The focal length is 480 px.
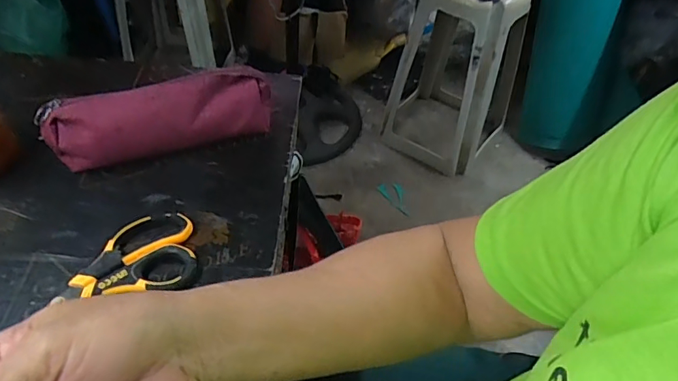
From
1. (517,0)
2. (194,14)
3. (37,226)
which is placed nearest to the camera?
(37,226)

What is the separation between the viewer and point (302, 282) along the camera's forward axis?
293 millimetres

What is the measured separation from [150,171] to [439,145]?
1215 millimetres

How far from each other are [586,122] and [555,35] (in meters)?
0.34

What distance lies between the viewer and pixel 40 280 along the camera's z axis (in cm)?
41.2

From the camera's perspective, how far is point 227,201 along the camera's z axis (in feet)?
1.60

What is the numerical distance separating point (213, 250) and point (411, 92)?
146.7cm

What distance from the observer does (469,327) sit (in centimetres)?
33.9

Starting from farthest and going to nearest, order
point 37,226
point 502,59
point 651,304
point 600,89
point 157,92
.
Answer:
point 600,89, point 502,59, point 157,92, point 37,226, point 651,304

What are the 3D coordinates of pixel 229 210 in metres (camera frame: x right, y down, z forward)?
(-0.109, 0.020, 0.479)

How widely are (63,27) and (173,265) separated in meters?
1.80

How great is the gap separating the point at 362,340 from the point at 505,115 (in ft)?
4.41

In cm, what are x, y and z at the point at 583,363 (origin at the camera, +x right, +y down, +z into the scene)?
(10.4, 7.4, 20.5)

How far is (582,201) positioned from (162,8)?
85.11 inches

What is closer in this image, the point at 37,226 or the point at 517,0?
the point at 37,226

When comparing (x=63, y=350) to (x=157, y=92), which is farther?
(x=157, y=92)

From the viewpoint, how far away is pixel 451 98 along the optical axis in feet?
5.87

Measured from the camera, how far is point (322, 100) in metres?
1.76

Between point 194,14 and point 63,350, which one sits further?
point 194,14

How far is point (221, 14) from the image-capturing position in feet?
6.85

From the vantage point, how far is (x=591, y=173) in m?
0.23

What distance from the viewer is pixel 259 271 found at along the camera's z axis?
0.43m

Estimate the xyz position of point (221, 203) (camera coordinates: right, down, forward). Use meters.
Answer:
(-0.119, 0.013, 0.483)
